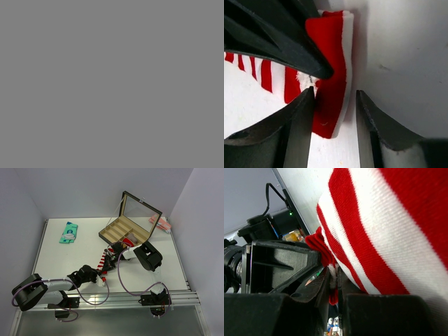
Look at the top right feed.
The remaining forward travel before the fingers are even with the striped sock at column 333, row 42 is 0.017 m.
